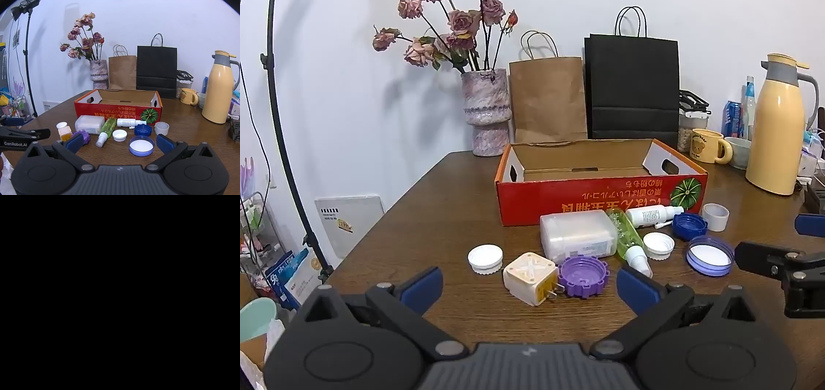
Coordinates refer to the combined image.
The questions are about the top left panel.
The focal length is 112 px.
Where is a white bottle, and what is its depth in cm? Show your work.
Position in the image: (128, 122)
Endpoints: (116, 123), (146, 124)
Span in the image = sqrt((146 - 116)^2 + (124 - 123)^2) = 30 px
True span ≈ 9.8 cm
Depth = focal length * true span / span in the image = 112 * 9.8 / 30 = 36.6 cm
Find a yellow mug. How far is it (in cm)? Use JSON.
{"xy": [187, 96], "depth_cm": 55.3}
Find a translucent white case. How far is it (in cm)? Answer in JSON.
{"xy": [90, 123], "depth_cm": 33.0}
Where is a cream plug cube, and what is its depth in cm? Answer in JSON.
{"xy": [64, 132], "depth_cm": 29.1}
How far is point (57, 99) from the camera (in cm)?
111.8
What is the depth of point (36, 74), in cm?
108.7
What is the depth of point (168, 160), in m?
0.062
